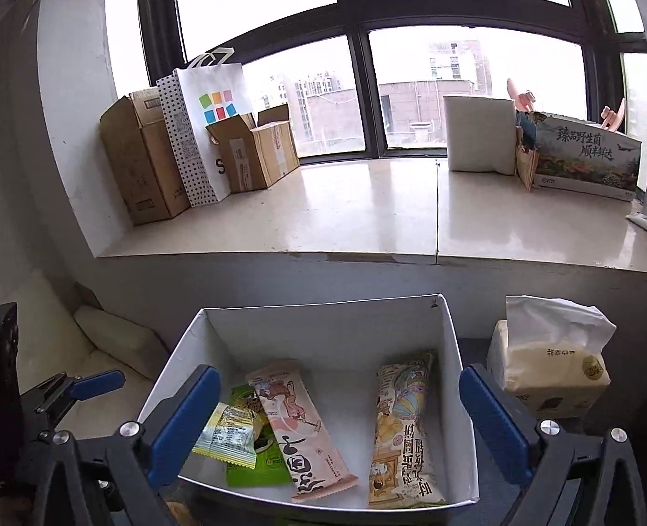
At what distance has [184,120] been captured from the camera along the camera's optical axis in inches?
24.80

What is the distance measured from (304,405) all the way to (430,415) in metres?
0.139

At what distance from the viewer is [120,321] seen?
792 mm

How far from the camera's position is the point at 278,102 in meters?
0.841

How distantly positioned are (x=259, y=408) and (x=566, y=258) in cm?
42.2

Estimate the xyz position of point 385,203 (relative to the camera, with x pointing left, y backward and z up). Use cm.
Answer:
(-10.7, -48.7, 10.6)

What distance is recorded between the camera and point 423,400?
0.814 feet

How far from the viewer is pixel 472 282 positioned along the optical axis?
0.317 metres

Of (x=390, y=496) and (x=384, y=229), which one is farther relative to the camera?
(x=384, y=229)

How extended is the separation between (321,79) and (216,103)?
1.059 ft

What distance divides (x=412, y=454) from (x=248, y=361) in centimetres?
25.3

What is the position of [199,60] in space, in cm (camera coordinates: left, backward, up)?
(35.3, -60.5, 57.8)

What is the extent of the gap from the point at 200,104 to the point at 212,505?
843mm

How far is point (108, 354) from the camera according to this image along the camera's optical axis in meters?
0.880

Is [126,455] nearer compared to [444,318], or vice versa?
[126,455]

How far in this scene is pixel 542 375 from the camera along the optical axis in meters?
0.201

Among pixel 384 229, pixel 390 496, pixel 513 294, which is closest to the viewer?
pixel 390 496

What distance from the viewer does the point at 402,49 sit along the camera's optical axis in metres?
0.629

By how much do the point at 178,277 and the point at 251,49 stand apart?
0.753 metres

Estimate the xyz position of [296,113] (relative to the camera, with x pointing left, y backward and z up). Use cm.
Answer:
(9.3, -84.7, 49.1)

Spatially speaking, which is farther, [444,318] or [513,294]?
[513,294]

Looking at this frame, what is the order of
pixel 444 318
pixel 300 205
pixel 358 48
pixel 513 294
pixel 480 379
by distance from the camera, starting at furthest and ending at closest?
pixel 358 48
pixel 300 205
pixel 513 294
pixel 444 318
pixel 480 379

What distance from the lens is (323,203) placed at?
0.544 m
